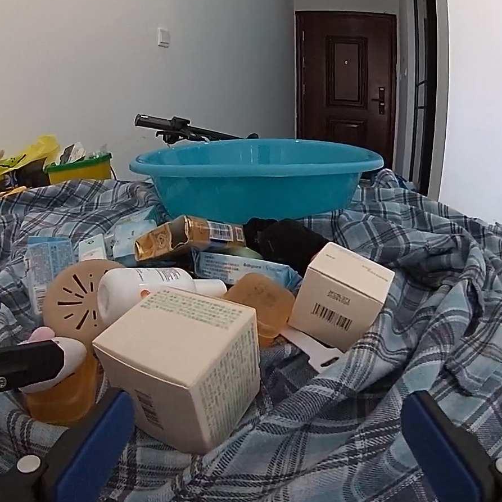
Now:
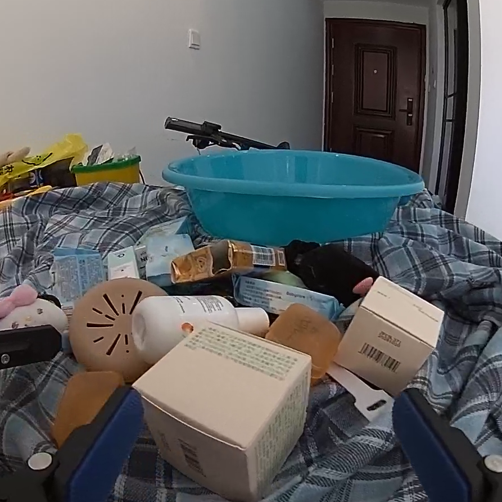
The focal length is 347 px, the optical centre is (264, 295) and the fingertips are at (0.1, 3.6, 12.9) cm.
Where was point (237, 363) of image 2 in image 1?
[186, 317]
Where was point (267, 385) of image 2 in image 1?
[212, 334]
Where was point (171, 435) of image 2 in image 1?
[129, 389]
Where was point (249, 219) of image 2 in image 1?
[213, 203]
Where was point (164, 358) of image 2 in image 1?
[121, 318]
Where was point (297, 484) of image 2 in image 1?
[248, 432]
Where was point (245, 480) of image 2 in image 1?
[197, 427]
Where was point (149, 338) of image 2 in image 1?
[112, 306]
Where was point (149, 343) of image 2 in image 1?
[111, 311]
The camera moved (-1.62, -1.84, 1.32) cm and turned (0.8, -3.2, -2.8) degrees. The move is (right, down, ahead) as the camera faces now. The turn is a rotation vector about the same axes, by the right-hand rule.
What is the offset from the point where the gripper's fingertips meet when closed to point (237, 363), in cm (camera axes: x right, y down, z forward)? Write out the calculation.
In image 1: (186, 317)
Lens distortion: small
Corrected for the turn = (186, 317) rotated by (-0.8, 3.2, 2.8) degrees = (205, 318)
Disparity in y = 318 - 363 = -45 px
Pixels from centre = 318 - 295 = 23 px
Depth = (focal length × move down - pixels from centre × move ahead) / disparity = (347 × (-1.84) - 23 × 1.32) / (-45) = (-638.48 - 30.36) / (-45) = -668.84 / (-45) = 14.9 cm
Right of the camera = (x - centre x) × depth / focal length = (237 - 264) × 14.9 / 347 = -1.2 cm
Down from the camera = (y - centre y) × depth / focal length = (363 - 295) × 14.9 / 347 = 2.9 cm
From the fingertips = (right, down, depth) - fingertips = (-1.2, 2.9, 14.9) - (0.1, 3.6, 12.9) = (-1.3, -0.7, 2.0) cm
Between the fingers? no
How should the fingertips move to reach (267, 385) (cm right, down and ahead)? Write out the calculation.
In image 1: (212, 334)
Lens distortion: small
Corrected for the turn = (212, 334) rotated by (-0.8, 3.2, 2.8) degrees = (230, 337)
Disparity in y = 337 - 385 = -48 px
Pixels from centre = 337 - 295 = 42 px
Depth = (focal length × move down - pixels from centre × move ahead) / disparity = (347 × (-1.84) - 42 × 1.32) / (-48) = (-638.48 - 55.44) / (-48) = -693.92 / (-48) = 14.5 cm
Right of the camera = (x - centre x) × depth / focal length = (267 - 264) × 14.5 / 347 = 0.1 cm
Down from the camera = (y - centre y) × depth / focal length = (385 - 295) × 14.5 / 347 = 3.8 cm
From the fingertips = (right, down, depth) - fingertips = (0.1, 3.8, 14.5) - (0.1, 3.6, 12.9) = (0.0, 0.2, 1.6) cm
Between the fingers? maybe
